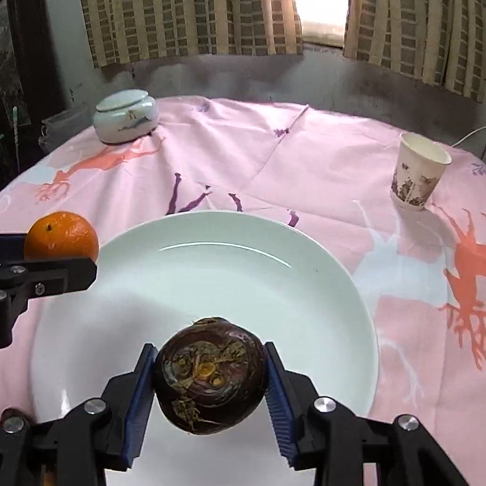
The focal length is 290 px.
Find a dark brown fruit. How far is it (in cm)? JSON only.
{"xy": [210, 374], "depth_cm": 9.6}
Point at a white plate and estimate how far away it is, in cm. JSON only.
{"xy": [174, 270], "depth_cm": 26.1}
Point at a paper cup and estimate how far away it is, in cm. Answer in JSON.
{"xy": [422, 160], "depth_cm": 23.7}
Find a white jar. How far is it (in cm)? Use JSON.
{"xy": [127, 116], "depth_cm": 45.9}
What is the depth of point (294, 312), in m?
0.220
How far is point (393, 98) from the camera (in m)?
0.693
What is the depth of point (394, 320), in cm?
20.5
